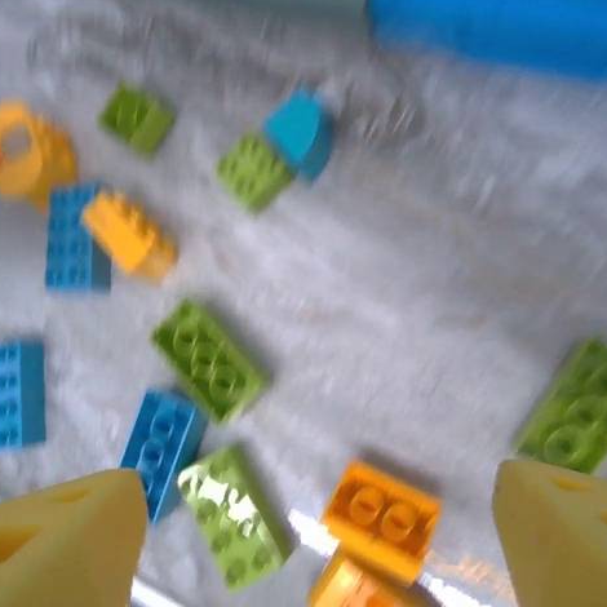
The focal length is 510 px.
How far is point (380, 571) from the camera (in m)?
0.24
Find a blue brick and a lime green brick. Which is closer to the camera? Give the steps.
Blue brick: pixel (10, 367), depth ≈ 29.7 cm
Lime green brick: pixel (243, 532), depth ≈ 25.0 cm
Depths: 25.0 < 29.7
Closer to the camera: lime green brick
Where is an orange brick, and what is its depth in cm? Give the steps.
Position in the image: (381, 519)
Opposite edges: (333, 497), (428, 544)
Size in the image = √((428 − 333)² + (544 − 497)²) = 106 px
True size ≈ 4.6 cm
Distance from the camera = focal length × true size / size in the image = 510 × 4.6 / 106 = 22.1 cm
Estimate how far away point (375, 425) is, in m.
0.26
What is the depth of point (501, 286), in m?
0.25
